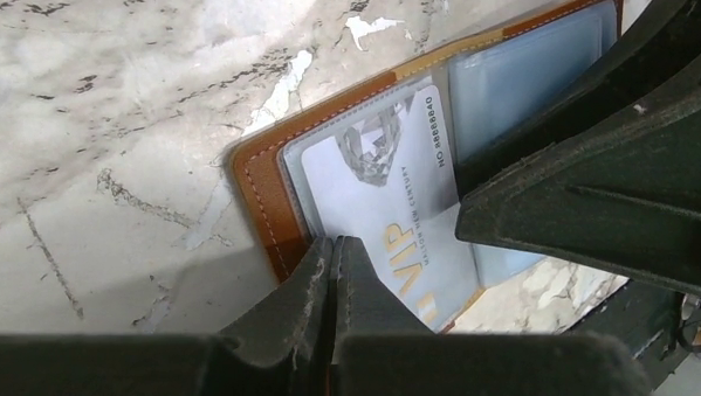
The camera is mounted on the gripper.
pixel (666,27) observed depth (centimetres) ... 15.0
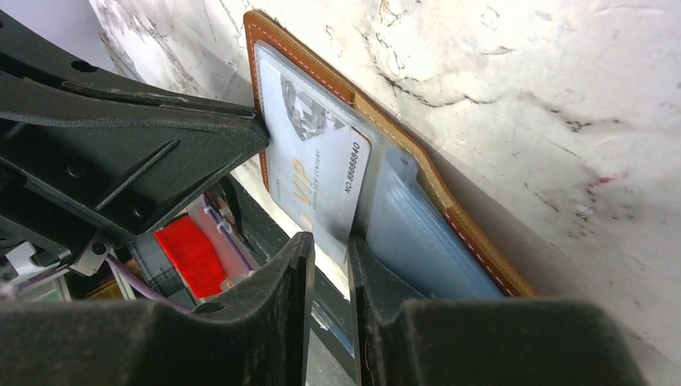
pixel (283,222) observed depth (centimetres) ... 23.2
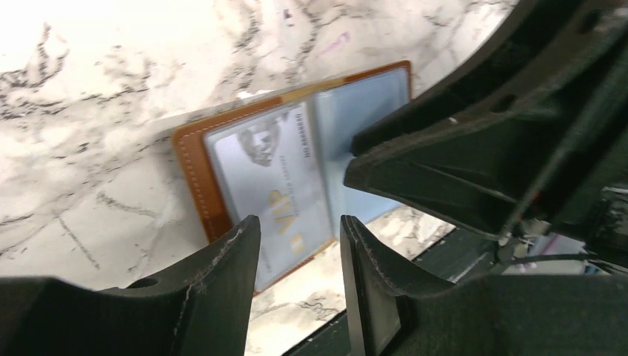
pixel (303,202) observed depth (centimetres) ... 18.5
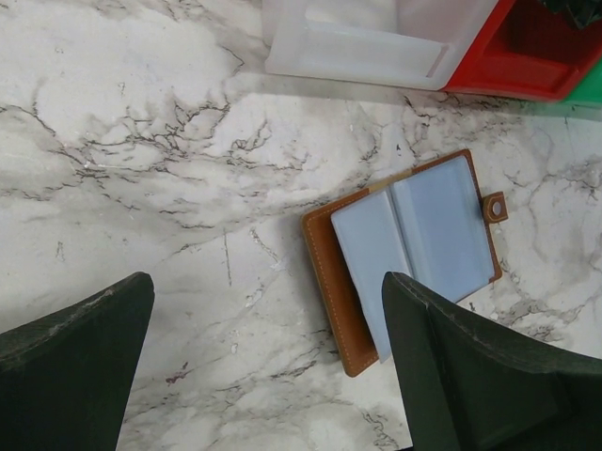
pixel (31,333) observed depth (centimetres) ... 8.6
